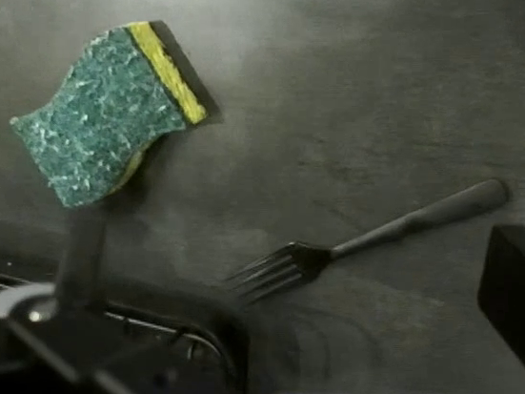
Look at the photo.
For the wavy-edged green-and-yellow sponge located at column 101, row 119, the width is 6.8 centimeters.
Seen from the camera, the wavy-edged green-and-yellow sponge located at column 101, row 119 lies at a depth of 41.2 centimeters.
